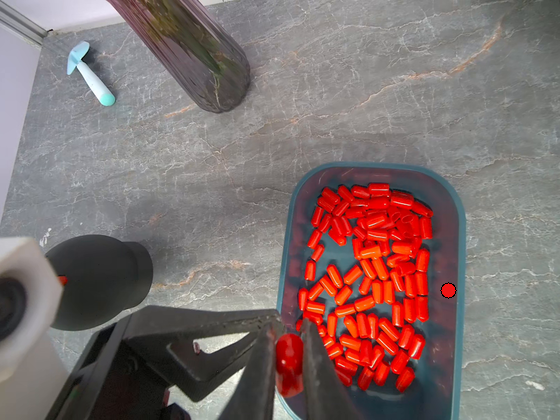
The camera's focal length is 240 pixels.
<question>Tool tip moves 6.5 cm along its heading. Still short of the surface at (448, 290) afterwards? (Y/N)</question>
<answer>Y</answer>
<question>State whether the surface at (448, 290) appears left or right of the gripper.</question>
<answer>right</answer>
